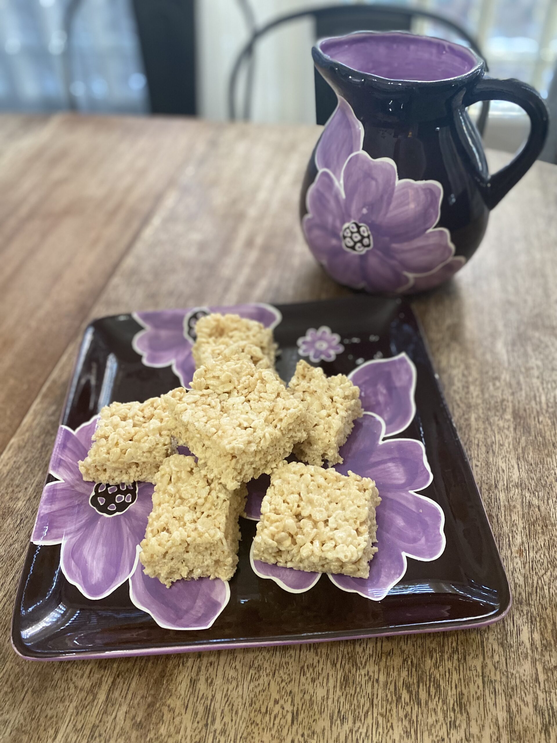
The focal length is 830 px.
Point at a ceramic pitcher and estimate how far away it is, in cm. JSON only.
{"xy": [405, 160], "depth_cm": 55.7}
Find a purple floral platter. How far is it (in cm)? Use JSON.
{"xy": [260, 596], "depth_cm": 46.6}
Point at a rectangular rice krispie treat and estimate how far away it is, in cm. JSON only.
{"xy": [238, 421], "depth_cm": 50.1}
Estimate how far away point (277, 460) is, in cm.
50.3
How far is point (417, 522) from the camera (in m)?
0.49
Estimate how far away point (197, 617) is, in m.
0.46
